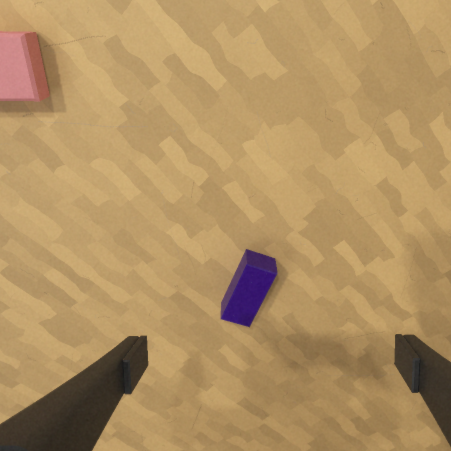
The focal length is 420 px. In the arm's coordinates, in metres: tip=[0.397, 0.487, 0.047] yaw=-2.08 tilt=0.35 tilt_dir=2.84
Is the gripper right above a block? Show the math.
Block: pixel (248, 288)
Where the gripper would land: (257, 221)
Gap right in the image ≈ -0.007 m
Gap up in the image ≈ -0.033 m
Image right, in the arm's axes = (cos(yaw), sin(yaw)) = (cos(-2.08), sin(-2.08)) = (-0.487, -0.873)
Image up, in the arm's axes = (-sin(yaw), cos(yaw)) = (0.873, -0.487)
Move = gap right × image right + gap up × image up = -0.007 × (-0.487, -0.873) + (-0.033) × (0.873, -0.487) = (-0.025, 0.022) m
New position = tip + move = (0.397, 0.487) + (-0.025, 0.022) = (0.372, 0.509) m
Length of the move = √((-0.025)² + 0.022²) = 0.033 m
Lined up (within 0.02 m)? 0.033 ≥ 0.02, so no
